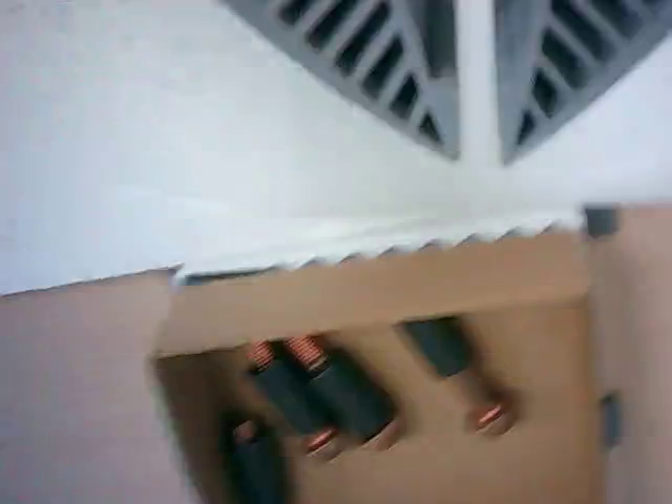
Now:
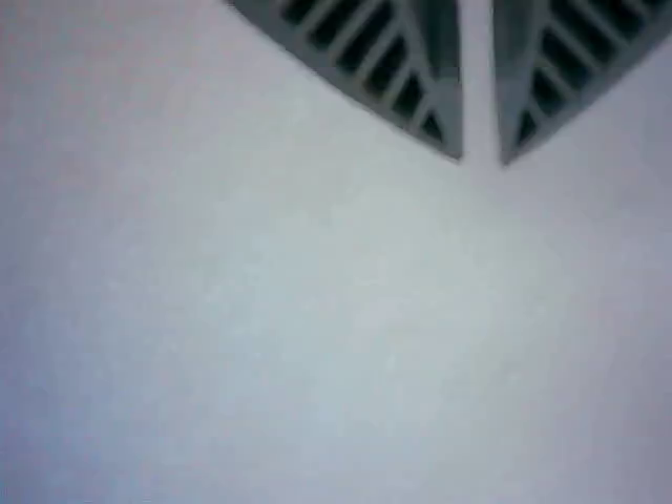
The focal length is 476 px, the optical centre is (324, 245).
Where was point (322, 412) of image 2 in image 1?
out of view
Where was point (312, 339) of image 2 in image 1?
out of view
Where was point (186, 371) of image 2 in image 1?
out of view
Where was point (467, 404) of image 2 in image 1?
out of view
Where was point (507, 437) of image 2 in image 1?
out of view
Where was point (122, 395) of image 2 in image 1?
out of view
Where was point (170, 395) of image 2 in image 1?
out of view
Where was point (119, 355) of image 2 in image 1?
out of view
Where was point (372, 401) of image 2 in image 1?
out of view
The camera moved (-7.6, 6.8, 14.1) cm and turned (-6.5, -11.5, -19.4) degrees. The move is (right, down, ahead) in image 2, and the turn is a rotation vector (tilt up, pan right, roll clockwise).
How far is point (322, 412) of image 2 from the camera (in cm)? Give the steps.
Match in image 1: out of view, so can't triangulate
Depth ≈ 15.7 cm
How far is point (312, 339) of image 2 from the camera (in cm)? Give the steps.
Match in image 1: out of view, so can't triangulate
Depth ≈ 16.4 cm
